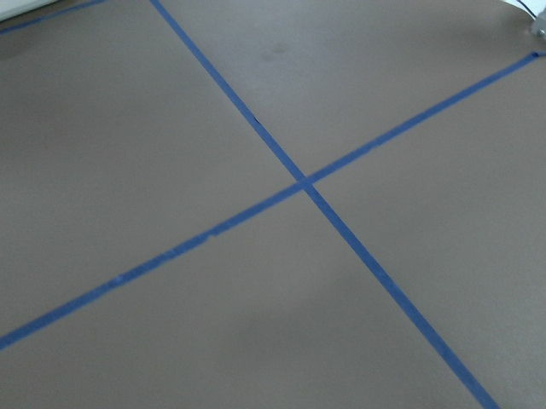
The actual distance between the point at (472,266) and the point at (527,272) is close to 4.7 centimeters.
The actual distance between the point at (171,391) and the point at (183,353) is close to 2.7 centimeters.
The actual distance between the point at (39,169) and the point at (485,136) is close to 47.4 centimeters.
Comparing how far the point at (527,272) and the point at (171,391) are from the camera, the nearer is the point at (171,391).
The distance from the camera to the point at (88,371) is 29.1 centimeters.
